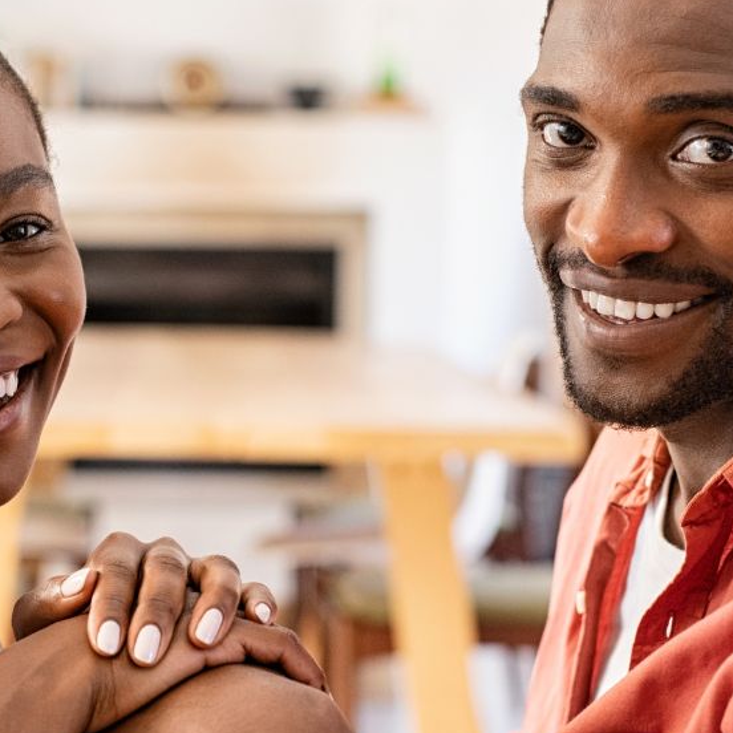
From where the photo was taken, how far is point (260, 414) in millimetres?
2914

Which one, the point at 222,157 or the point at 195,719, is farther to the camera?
the point at 222,157

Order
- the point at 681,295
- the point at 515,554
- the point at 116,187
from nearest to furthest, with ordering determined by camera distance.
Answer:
the point at 681,295 → the point at 515,554 → the point at 116,187

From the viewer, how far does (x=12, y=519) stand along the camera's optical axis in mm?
2879

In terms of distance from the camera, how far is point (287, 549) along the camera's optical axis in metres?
3.39

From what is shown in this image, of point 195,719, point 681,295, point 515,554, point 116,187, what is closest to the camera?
point 195,719

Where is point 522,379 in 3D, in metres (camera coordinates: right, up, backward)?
(0.40, -0.03, -4.29)

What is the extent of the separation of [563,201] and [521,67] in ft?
18.2

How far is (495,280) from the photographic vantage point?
6.53m

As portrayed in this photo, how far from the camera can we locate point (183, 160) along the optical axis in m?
6.39

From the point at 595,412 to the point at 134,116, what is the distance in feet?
17.6

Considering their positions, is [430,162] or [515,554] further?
[430,162]

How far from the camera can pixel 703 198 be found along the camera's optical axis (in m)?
1.08

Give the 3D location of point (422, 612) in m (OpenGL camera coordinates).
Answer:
(0.10, -0.43, -2.87)

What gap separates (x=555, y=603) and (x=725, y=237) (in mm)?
519

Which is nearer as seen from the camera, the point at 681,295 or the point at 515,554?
the point at 681,295

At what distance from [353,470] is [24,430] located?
16.3 feet

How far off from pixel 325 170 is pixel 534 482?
3.15 meters

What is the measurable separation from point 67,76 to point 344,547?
359 centimetres

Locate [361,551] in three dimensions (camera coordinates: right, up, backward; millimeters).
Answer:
(-10, -379, -3381)

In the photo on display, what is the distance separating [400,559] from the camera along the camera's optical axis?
112 inches

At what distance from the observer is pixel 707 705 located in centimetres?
95

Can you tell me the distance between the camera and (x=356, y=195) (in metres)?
6.44
